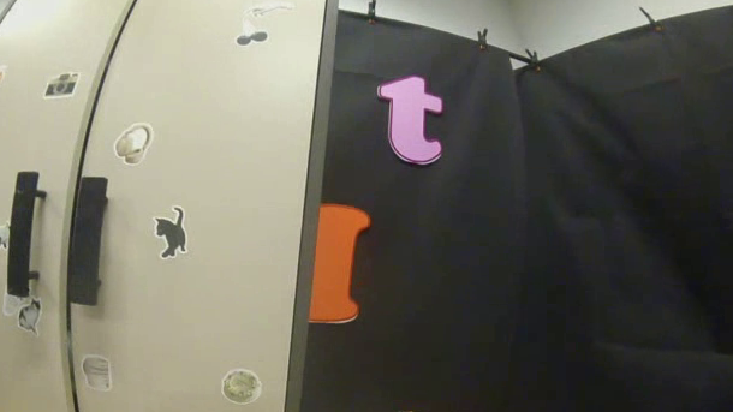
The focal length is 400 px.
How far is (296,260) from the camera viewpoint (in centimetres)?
42.3

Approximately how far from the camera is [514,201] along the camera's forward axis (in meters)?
1.134

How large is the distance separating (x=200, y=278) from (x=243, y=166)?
150mm

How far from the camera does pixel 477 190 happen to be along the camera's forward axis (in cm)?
111.4

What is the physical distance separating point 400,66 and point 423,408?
116.2 cm

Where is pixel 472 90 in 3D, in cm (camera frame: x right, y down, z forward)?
(36.3, -44.1, 120.5)

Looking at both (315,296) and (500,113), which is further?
(500,113)

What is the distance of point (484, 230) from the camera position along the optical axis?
109.3 cm

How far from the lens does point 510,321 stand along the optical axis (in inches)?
41.53

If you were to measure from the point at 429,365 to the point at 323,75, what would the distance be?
888 millimetres

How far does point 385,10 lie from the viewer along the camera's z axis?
49.83 inches

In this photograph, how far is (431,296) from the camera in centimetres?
101.8

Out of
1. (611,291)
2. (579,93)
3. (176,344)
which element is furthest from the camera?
(579,93)

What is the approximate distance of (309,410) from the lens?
2.886ft

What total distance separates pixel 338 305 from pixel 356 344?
129 mm

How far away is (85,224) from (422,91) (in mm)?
1030

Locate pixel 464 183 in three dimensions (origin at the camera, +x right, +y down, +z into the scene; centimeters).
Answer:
(29.0, -8.2, 111.2)

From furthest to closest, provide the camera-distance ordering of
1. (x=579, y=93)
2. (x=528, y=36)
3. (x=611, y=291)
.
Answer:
(x=528, y=36) > (x=579, y=93) > (x=611, y=291)

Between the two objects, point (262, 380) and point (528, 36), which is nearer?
point (262, 380)

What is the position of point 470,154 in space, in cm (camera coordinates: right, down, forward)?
(31.8, -18.3, 113.6)

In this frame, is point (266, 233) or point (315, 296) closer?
point (266, 233)

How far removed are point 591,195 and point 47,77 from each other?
1.232 m

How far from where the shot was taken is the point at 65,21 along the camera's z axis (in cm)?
38.0
